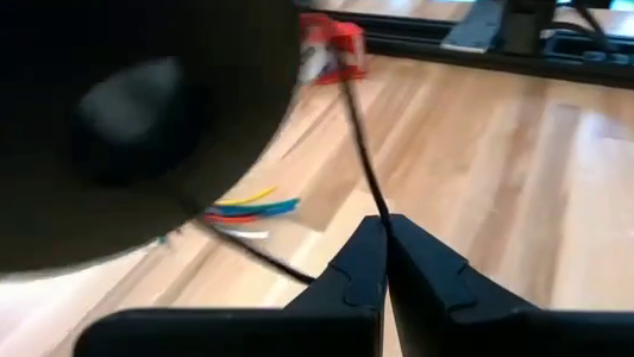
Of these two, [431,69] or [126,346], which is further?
[431,69]

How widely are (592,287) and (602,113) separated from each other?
19.7cm

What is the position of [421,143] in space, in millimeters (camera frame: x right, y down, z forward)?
(103, -35, 372)

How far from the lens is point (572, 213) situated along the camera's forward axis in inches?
11.26

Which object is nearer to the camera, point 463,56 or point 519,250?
point 519,250

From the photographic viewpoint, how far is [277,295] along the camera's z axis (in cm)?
28.9

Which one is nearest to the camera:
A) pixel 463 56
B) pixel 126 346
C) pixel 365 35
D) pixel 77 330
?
pixel 126 346

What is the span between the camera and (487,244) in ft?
0.929

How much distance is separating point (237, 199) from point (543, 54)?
14.19 inches

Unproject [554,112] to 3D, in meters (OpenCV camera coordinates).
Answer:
(0.238, -0.066, 0.367)

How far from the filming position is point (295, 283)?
0.293m

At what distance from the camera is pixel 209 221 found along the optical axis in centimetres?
34.6

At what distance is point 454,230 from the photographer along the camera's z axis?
297mm

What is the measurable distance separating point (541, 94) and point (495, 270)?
8.89 inches

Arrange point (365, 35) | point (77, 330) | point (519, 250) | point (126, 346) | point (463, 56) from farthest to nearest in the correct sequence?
point (365, 35) → point (463, 56) → point (77, 330) → point (519, 250) → point (126, 346)

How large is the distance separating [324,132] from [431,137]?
112mm

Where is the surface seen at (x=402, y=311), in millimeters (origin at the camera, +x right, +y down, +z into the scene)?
(19, 29, 83)

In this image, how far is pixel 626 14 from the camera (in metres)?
0.446

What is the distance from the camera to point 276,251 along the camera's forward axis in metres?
0.317

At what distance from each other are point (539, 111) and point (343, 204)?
0.224m

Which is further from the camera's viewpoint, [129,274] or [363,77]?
[363,77]

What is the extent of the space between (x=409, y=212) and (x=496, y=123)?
0.469 ft

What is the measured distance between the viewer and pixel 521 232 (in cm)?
28.4
